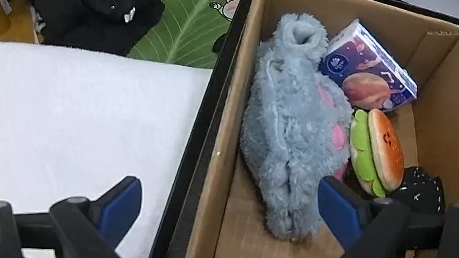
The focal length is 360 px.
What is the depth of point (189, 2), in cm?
103.6
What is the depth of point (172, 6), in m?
1.023
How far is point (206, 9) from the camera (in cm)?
102.3
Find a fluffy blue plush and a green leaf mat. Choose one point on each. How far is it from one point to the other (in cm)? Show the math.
Fluffy blue plush: pixel (289, 122), depth: about 19.3 cm
Green leaf mat: pixel (197, 10), depth: about 101.7 cm
Difference across the image: about 28.9 cm
Depth difference = 101.7 - 19.3 = 82.4 cm
Total distance = sqrt(difference across the image^2 + depth difference^2) = sqrt(28.9^2 + 82.4^2) = 87.3 cm
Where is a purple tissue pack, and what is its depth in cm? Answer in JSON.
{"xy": [372, 68], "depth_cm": 23.5}
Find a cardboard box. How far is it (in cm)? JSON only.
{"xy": [454, 112], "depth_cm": 21.9}
